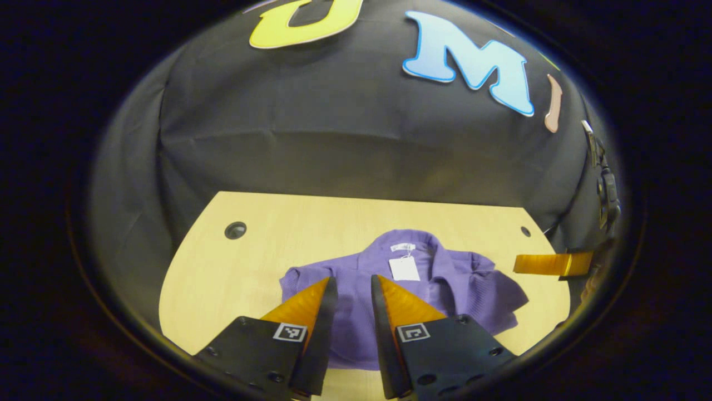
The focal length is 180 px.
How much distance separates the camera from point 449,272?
0.288 metres

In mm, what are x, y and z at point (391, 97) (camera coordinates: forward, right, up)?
(309, 75, 256)

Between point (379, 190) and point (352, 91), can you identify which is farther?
point (379, 190)

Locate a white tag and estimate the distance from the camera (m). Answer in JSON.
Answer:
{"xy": [404, 268], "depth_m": 0.308}

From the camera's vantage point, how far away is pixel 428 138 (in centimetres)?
37.7

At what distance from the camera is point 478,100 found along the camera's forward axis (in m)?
0.290

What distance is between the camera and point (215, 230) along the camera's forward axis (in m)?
0.349

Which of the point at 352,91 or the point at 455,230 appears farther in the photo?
the point at 455,230

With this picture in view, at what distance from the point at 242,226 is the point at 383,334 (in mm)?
425

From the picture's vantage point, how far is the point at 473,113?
0.319 m

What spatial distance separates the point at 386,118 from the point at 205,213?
1.903ft

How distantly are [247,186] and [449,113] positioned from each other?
604 millimetres

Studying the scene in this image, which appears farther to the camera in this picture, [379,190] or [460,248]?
[379,190]

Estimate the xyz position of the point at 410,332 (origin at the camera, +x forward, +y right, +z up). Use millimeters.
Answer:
(64, 27, -72)

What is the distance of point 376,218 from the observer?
17.42 inches

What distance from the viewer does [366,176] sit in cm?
45.5

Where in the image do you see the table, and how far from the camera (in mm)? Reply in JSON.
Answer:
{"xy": [222, 279], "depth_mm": 248}

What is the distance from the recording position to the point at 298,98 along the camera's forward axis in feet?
1.016

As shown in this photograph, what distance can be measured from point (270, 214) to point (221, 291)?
0.254 m
